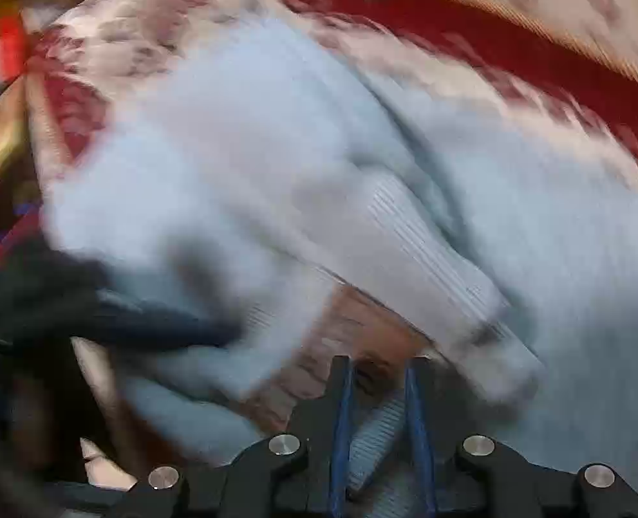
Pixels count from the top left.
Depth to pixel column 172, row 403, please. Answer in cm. 13.5
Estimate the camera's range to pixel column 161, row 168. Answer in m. 0.186
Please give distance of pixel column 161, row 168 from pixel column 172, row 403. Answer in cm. 11.3
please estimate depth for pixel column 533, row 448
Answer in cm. 10.3
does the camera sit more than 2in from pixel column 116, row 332 yes
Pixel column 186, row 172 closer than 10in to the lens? yes
